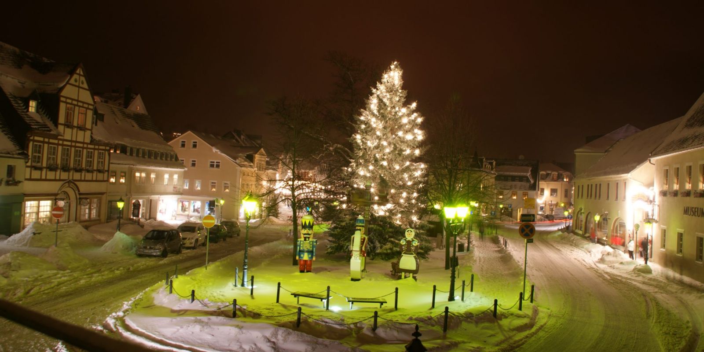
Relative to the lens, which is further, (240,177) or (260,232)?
(240,177)

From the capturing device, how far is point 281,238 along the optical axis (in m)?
41.0

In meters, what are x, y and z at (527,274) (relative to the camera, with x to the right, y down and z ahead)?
(8.97, 5.06, 23.97)

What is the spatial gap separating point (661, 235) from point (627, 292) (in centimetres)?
968

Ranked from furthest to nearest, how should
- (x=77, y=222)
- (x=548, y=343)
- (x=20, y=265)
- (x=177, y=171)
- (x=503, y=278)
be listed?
1. (x=177, y=171)
2. (x=77, y=222)
3. (x=503, y=278)
4. (x=20, y=265)
5. (x=548, y=343)

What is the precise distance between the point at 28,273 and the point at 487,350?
57.0ft

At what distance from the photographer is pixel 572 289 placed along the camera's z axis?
819 inches

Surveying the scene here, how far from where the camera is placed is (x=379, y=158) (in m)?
24.7

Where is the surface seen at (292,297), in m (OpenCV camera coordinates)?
(-2.09, 4.25, 16.42)

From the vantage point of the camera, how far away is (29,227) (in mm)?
26672

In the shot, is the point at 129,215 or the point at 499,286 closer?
the point at 499,286

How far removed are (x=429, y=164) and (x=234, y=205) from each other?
3272 cm

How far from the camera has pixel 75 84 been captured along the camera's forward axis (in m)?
33.7

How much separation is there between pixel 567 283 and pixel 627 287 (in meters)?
2.70

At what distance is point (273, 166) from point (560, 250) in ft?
78.2

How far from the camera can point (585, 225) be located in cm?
4691

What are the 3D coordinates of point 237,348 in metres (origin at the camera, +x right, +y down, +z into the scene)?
(-2.53, 3.82, 10.38)

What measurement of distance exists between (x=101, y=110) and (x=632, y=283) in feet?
144

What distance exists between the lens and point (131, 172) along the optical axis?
4341 cm

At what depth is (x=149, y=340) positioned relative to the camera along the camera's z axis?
434 inches

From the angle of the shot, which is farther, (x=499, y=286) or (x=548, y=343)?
(x=499, y=286)

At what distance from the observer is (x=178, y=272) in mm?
21812

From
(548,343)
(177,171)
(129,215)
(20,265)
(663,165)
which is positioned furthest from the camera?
(177,171)
